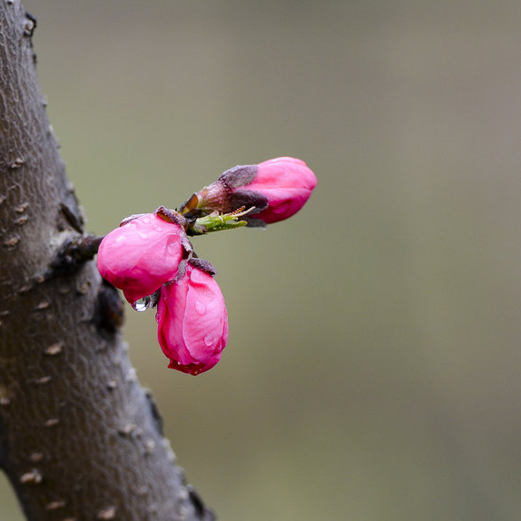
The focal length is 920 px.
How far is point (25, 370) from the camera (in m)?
0.17
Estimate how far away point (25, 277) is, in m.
0.17
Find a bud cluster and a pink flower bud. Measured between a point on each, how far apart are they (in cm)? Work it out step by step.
Bud cluster: pixel (176, 262), depth ≈ 14.2 cm
Pink flower bud: pixel (256, 191), depth ≈ 15.7 cm
Difference across the image ≈ 1.7 cm
Depth difference = 15.7 - 14.2 = 1.5 cm
Distance = sqrt(difference across the image^2 + depth difference^2) = sqrt(1.7^2 + 1.5^2) = 2.3 cm
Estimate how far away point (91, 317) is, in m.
0.17
